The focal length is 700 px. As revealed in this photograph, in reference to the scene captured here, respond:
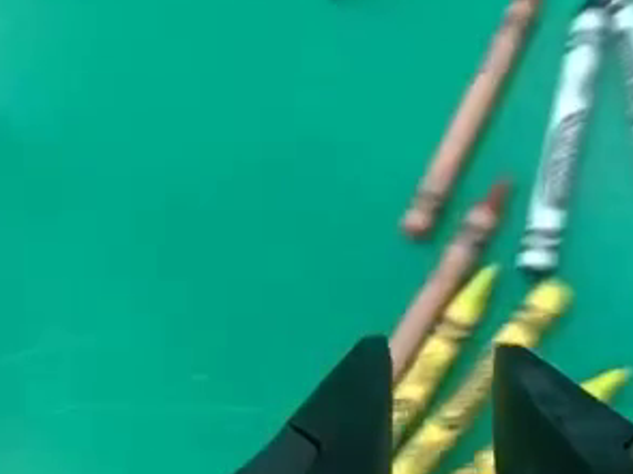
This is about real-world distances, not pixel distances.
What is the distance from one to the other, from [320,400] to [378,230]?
13.6 cm

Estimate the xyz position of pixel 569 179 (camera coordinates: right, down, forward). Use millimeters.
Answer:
(71, -16, 190)

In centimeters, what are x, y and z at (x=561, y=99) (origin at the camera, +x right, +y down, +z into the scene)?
(7.1, -4.0, 19.6)

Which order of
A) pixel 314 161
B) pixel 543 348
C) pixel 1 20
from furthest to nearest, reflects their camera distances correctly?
1. pixel 1 20
2. pixel 314 161
3. pixel 543 348

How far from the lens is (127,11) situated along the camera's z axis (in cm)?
29.7

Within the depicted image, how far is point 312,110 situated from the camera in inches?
9.39

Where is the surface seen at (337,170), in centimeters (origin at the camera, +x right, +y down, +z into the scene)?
(0.7, -2.1, 22.7)

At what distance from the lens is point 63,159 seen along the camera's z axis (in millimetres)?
288

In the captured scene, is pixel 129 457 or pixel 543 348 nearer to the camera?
pixel 543 348

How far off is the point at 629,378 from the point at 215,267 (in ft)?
0.443

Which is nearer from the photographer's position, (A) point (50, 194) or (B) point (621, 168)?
(B) point (621, 168)

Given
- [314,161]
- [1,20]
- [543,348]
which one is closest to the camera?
[543,348]

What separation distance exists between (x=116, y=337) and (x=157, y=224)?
1.67 inches

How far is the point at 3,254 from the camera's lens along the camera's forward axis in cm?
28.8

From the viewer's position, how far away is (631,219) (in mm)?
180

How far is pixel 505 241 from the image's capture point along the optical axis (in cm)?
19.4

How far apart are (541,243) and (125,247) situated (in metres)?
0.150

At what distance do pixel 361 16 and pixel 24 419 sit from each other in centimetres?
18.7

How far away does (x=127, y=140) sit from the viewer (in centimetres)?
27.4

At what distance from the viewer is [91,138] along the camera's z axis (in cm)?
28.4

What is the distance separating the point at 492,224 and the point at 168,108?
138 millimetres

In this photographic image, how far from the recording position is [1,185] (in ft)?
0.987

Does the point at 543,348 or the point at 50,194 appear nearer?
the point at 543,348
